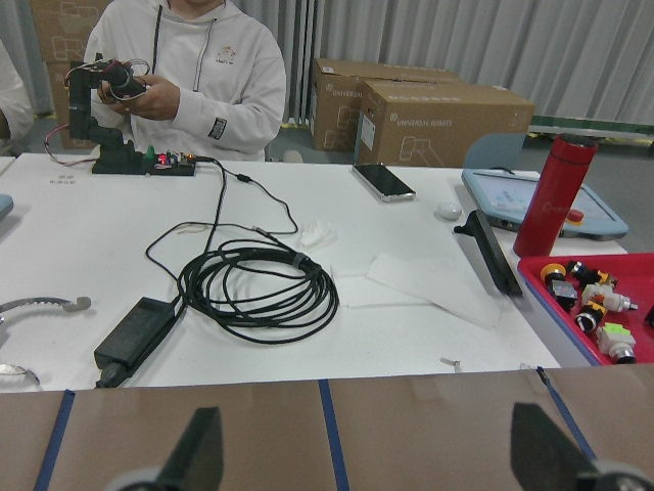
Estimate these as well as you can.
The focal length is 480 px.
Operator: Which sits further from the lens, the spot at pixel x=363, y=422 or the spot at pixel x=121, y=263?
Robot: spot at pixel x=121, y=263
Operator: What distance separates the spot at pixel x=506, y=295 from the spot at pixel x=133, y=222, in millimeters? Just the number.
Robot: 634
Operator: How far off is the spot at pixel x=395, y=341 from the spot at pixel x=363, y=422, in millimeters? Just the number.
Robot: 215
Operator: How far is the spot at pixel x=341, y=410 located from the spot at pixel x=121, y=263, in millimeters? Just the number.
Robot: 444
Operator: Which has the larger depth value, the spot at pixel x=395, y=341 or the spot at pixel x=506, y=295?
Robot: spot at pixel x=506, y=295
Operator: What depth does the camera see the spot at pixel x=349, y=96 at, in millimeters? Just the number.
Robot: 2867
Operator: What's the camera's distance to the spot at pixel x=133, y=222, in millimeters? Just the number.
Robot: 820
Operator: Please tell me the depth of the spot at pixel x=341, y=410 as seen from the camera. Use millimeters. Just the number.
Robot: 457
